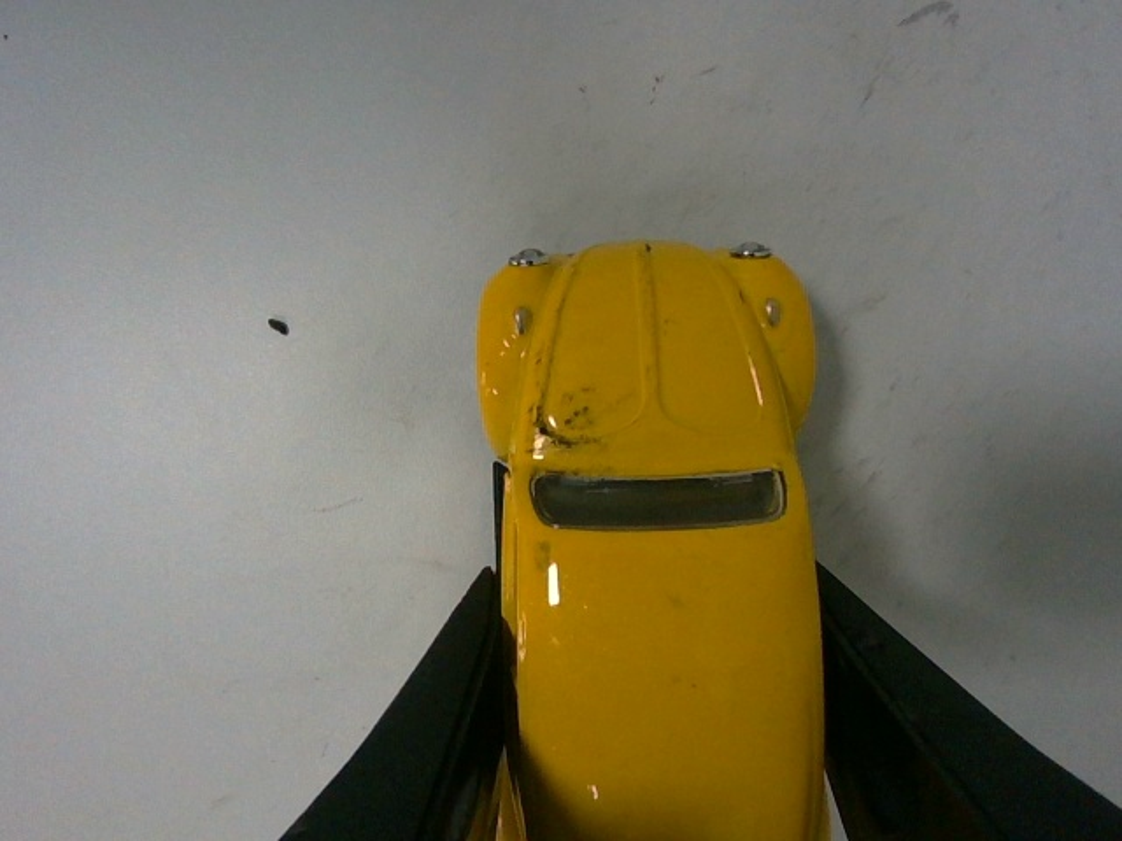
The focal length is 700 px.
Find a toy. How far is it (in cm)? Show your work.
Location: (649, 367)
Opposite edges: (502, 547), (810, 538)
Size in the image = sqrt((810 - 502)^2 + (547 - 538)^2) = 308 px
Physical size ≈ 3.6 cm
Depth = focal length * physical size / size in the image = 700 * 3.6 / 308 = 8.2 cm
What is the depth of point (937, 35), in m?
0.116
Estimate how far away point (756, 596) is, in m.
0.078
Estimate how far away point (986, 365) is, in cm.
11.3
